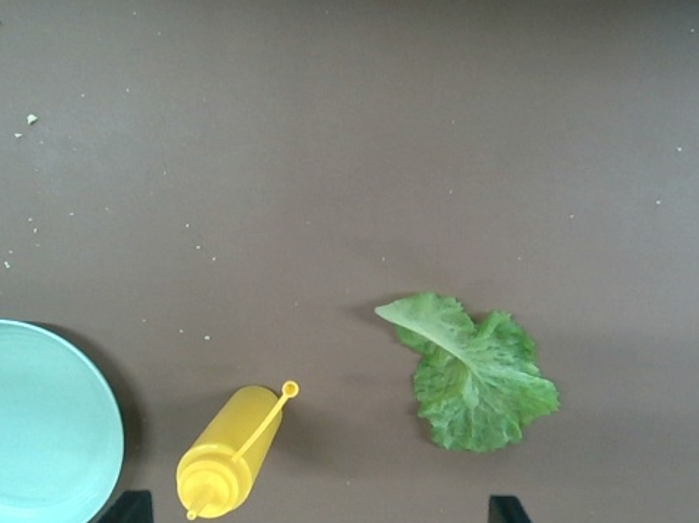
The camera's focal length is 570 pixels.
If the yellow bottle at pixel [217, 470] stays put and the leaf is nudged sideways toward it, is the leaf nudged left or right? left
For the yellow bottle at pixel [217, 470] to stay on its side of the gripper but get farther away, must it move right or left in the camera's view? left
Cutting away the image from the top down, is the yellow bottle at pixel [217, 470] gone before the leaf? no
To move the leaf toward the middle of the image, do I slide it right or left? left
